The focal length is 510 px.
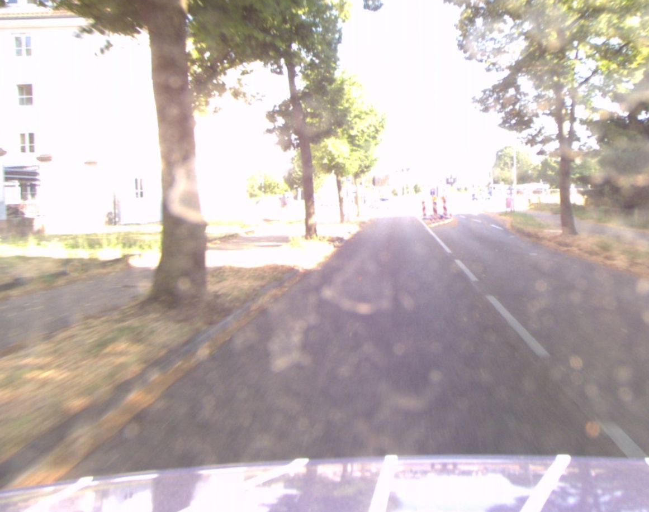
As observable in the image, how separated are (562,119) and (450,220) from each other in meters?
15.4

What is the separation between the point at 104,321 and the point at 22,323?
1162mm

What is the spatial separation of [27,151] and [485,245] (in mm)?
26567

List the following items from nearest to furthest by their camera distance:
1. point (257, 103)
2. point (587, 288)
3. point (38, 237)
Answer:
point (587, 288), point (257, 103), point (38, 237)

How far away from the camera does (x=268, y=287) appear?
30.8 ft

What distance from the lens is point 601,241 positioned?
47.3 ft

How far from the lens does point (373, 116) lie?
2648 cm

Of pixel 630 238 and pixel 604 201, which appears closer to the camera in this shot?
pixel 630 238

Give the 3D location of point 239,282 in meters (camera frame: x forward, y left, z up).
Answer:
(10.20, 1.51, -0.47)

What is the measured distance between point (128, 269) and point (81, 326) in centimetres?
534

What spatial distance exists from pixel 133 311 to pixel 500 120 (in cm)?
1286

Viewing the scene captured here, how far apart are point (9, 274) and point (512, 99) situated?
1427cm

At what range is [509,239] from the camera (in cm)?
1830

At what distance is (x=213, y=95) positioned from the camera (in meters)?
17.4

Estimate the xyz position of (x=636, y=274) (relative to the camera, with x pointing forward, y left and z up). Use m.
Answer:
(9.50, -6.32, -0.39)

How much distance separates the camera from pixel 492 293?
8.36 m

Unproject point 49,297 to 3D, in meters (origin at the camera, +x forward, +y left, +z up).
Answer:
(9.59, 4.57, -0.64)

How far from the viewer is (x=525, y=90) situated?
15.8 meters

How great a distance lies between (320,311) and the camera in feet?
26.0

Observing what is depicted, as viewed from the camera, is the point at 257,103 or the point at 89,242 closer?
the point at 257,103

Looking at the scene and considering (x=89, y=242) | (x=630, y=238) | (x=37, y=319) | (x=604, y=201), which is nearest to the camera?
(x=37, y=319)

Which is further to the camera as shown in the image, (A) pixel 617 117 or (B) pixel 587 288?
(A) pixel 617 117

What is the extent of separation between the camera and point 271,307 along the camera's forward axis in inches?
327
